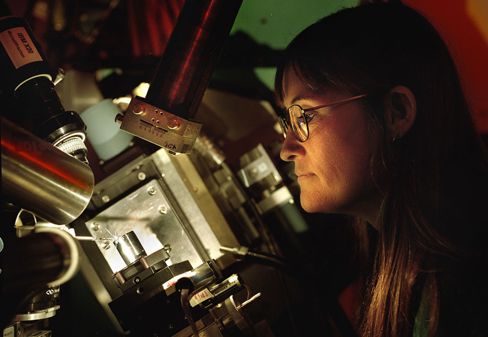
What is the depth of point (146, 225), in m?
0.49
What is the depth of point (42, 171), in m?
0.36
